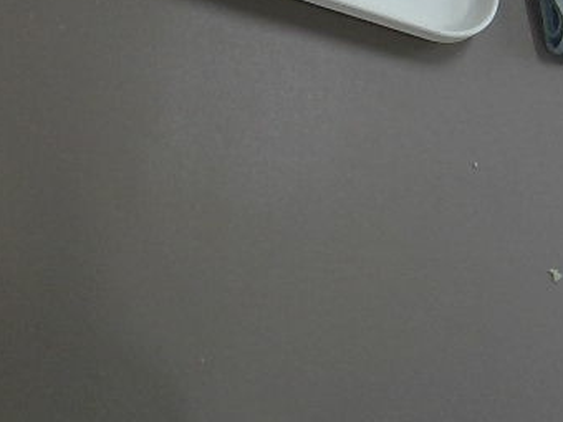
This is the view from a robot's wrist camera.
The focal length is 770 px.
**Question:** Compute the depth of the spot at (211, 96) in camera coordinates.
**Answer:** Roughly 0.31 metres

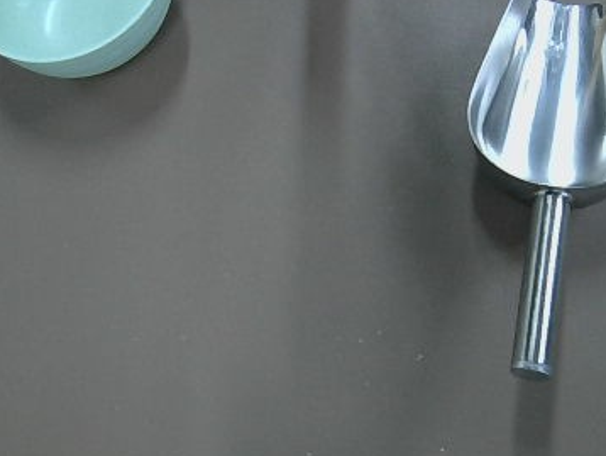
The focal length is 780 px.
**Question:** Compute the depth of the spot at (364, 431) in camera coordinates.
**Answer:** Roughly 0.41 metres

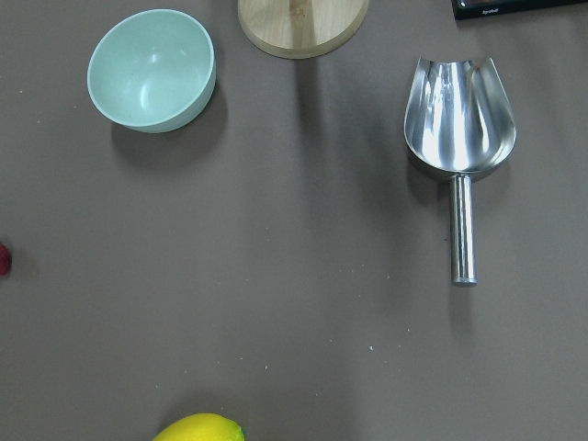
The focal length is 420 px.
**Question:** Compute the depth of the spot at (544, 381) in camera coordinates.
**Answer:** Roughly 0.35 metres

